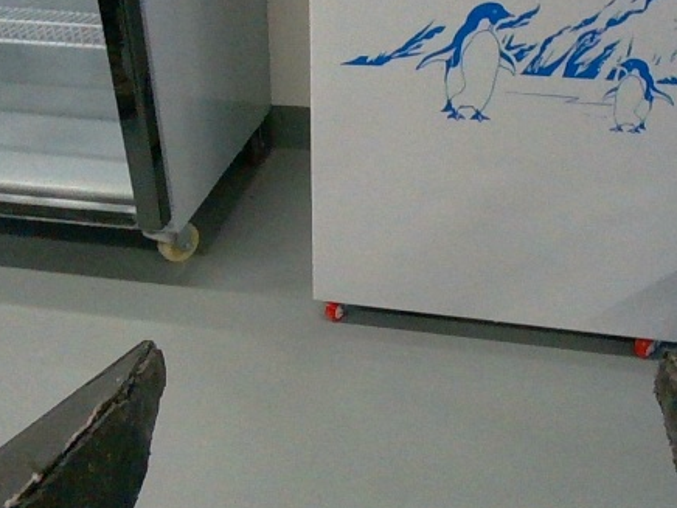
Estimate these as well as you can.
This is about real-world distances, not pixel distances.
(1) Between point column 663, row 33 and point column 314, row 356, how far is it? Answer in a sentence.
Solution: Measured point to point, point column 314, row 356 and point column 663, row 33 are 574 millimeters apart.
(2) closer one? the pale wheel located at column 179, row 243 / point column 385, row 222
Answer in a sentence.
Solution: Looking at the pale wheel located at column 179, row 243 and point column 385, row 222, the camera sits closer to point column 385, row 222.
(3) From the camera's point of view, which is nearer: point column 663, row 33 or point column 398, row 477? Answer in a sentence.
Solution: Out of point column 663, row 33 and point column 398, row 477, closest to the camera is point column 663, row 33.
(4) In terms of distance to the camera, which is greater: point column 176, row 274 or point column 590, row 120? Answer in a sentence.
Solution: Comparing point column 590, row 120 and point column 176, row 274, the more distant object is point column 176, row 274.
